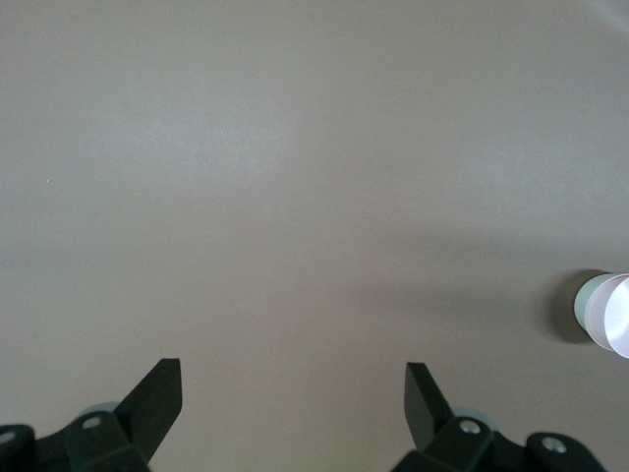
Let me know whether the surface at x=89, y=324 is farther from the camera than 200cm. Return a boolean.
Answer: False
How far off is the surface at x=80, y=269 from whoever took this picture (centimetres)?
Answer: It's about 60.6cm away.
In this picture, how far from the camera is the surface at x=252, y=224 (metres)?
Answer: Depth: 0.585m.
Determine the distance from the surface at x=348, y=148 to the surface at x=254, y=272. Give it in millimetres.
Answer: Around 237mm, point to point.
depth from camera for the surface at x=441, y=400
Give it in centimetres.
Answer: That's 12.1cm.
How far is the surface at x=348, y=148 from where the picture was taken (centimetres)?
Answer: It's roughly 56.5cm from the lens.
